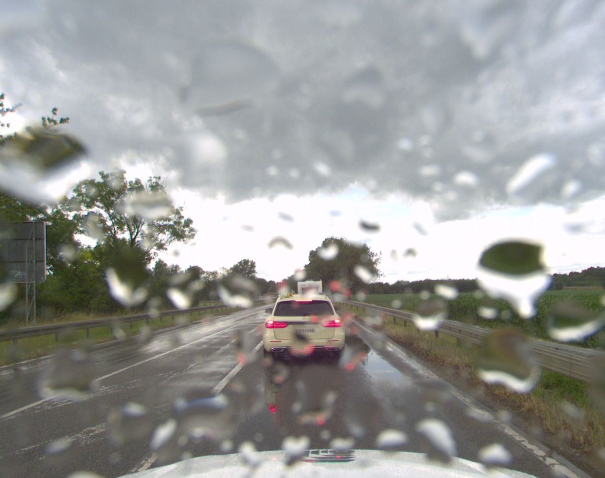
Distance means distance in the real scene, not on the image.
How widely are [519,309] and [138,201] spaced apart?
2727 centimetres

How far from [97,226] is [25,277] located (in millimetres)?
12277

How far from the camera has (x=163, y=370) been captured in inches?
335

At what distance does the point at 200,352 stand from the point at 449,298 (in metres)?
26.8

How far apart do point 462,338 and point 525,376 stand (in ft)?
12.7

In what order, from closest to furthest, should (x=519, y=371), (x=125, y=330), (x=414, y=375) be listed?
(x=519, y=371) → (x=414, y=375) → (x=125, y=330)

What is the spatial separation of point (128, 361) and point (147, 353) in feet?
4.97

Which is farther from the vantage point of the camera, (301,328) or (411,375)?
(301,328)

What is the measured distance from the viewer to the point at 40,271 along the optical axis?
19478 mm

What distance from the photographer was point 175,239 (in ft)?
116

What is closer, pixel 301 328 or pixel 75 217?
pixel 301 328

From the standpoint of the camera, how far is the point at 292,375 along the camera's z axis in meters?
7.77

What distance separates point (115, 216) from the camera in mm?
31007

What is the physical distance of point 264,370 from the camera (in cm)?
833

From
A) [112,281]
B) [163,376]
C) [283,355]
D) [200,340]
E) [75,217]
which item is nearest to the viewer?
[163,376]

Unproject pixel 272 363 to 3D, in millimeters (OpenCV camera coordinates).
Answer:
(-630, 2540, 8592)

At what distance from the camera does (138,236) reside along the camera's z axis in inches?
1272

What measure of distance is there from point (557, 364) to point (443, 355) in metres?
3.31

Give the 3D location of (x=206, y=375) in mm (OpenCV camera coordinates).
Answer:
(-1758, 2479, 7610)

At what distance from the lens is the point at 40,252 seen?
19570mm

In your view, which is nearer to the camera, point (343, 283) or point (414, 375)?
point (414, 375)

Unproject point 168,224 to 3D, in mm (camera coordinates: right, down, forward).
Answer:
(-10389, -1027, 33861)

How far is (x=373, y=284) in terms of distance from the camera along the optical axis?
2607 inches
